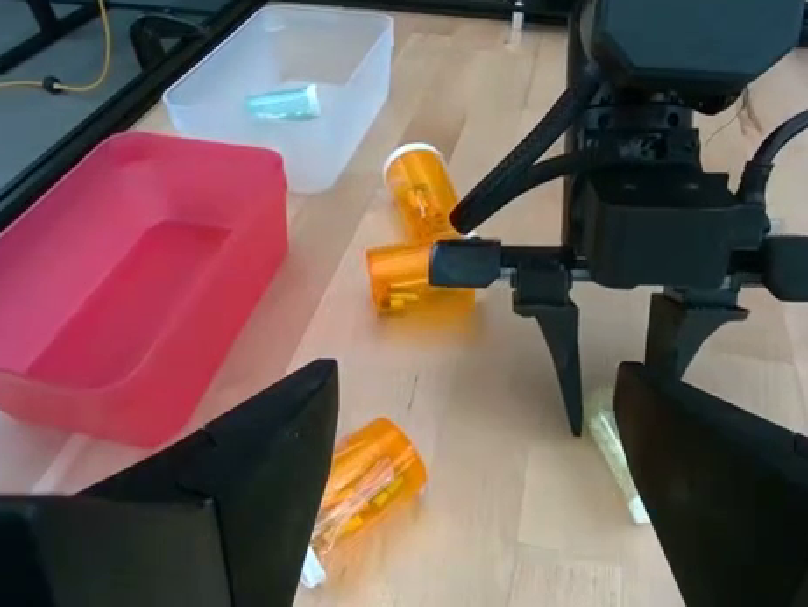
Tell me if the red bin is wider than 190 mm.
no
depth check: the red bin vs the yellow bottle at (x=377, y=472), which is farther
The red bin.
The red bin at (x=81, y=325) is how far from the yellow bottle at (x=377, y=472)?
About 224 mm.
